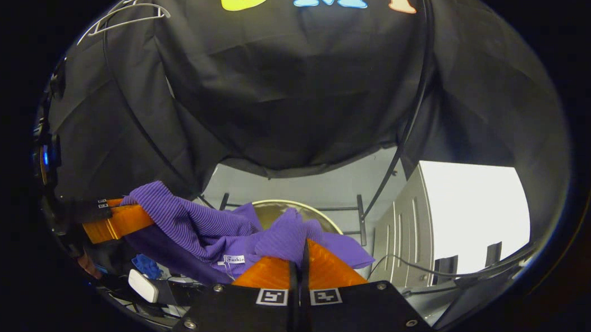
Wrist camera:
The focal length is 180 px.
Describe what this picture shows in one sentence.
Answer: A wide-angle wrist-camera view shows orange gripper fingers holding a purple ribbed garment, with black fabric hung behind it and a white and grey box-shaped object on the right.
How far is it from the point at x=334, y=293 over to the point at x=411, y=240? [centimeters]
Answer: 48.6 cm.
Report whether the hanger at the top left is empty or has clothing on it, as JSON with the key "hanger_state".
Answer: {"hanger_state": "empty"}
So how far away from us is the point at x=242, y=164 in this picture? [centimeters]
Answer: 123.7 cm.
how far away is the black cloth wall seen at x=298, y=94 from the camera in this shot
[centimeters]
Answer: 81.0 cm.
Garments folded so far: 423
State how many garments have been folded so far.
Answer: So far, 423 garments have been folded.
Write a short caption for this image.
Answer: Robot gripper handling purple knitwear
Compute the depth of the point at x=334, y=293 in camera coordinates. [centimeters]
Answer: 6.3 cm.
